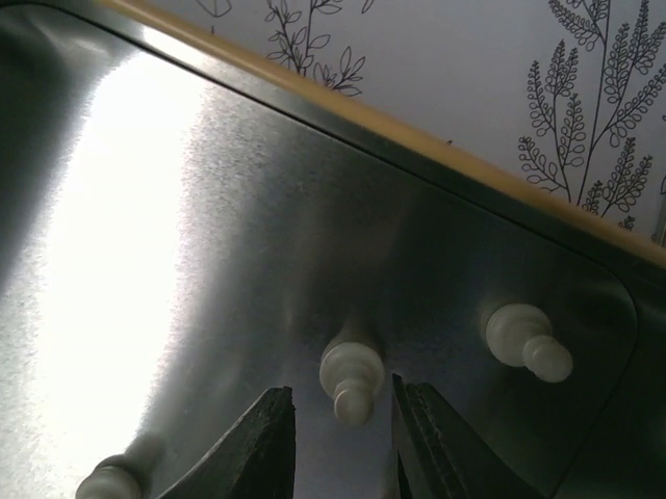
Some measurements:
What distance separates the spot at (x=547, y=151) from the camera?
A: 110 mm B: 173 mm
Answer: A
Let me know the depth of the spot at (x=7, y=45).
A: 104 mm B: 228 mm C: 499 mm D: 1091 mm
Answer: A
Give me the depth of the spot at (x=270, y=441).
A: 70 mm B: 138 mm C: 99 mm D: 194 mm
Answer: A
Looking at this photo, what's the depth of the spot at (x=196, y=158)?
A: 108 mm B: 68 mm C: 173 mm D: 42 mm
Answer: A
